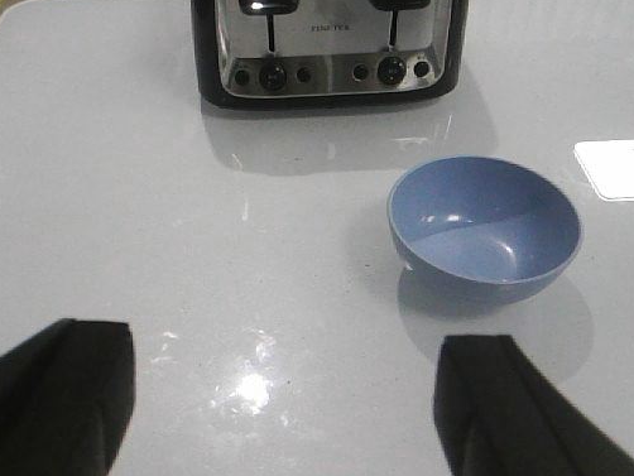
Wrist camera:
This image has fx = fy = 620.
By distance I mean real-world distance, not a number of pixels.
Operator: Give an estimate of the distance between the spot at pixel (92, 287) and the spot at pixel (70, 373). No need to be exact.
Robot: 41 cm
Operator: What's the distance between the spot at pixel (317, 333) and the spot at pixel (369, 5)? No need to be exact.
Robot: 31 cm
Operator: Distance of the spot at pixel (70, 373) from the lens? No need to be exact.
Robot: 9 cm
